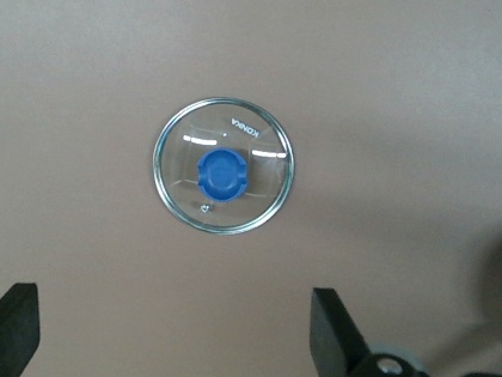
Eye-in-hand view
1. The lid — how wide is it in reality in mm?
173 mm
